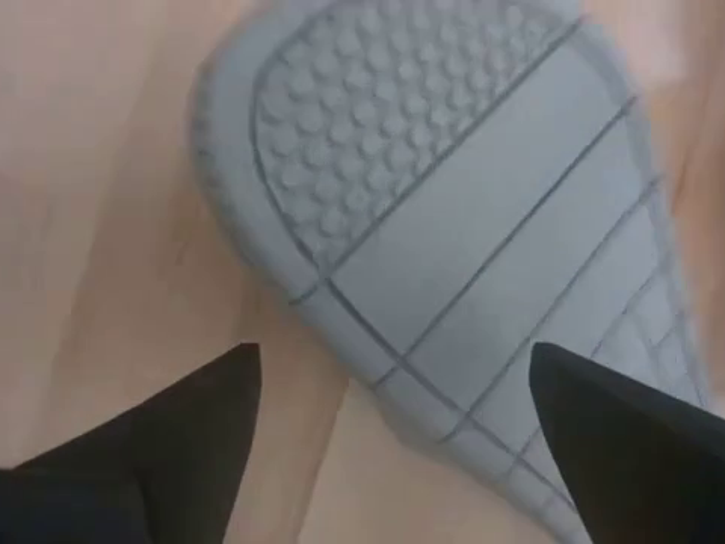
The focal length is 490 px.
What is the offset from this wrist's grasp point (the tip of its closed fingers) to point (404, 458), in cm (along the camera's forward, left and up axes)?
(8.5, -0.7, -5.5)

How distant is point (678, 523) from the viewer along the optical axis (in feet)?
0.217

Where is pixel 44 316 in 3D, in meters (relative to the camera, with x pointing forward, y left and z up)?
(0.142, 0.094, -0.013)

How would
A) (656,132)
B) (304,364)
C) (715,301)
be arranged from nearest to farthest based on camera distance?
(304,364) < (656,132) < (715,301)

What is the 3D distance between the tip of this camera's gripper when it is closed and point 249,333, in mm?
74

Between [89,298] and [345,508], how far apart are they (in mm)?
119

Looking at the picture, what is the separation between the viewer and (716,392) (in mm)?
266

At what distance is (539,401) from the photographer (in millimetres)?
103

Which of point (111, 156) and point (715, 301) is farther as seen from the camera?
point (715, 301)

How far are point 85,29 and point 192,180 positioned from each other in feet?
0.166

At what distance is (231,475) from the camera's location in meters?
0.087

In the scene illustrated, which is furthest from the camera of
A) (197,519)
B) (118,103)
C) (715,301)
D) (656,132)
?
(715,301)

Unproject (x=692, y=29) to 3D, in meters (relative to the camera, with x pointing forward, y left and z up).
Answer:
(0.233, -0.157, 0.116)

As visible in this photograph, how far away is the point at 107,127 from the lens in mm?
143

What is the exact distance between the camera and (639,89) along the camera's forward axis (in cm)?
22.4

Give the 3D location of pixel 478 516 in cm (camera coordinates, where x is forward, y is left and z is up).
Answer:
(21.1, -5.0, -10.6)

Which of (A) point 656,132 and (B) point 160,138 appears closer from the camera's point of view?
(B) point 160,138

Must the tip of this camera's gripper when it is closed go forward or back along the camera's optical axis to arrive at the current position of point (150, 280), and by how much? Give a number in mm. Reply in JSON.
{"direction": "forward", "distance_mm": 43}

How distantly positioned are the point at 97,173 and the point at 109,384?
0.065 metres

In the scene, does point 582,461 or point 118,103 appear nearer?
point 582,461

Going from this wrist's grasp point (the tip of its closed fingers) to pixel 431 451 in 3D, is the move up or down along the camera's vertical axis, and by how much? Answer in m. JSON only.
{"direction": "down", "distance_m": 0.053}

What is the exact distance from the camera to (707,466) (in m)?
0.061

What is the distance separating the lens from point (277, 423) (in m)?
0.172

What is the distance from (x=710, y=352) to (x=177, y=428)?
28.8cm

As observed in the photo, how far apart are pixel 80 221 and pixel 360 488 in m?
0.136

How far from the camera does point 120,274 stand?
148 millimetres
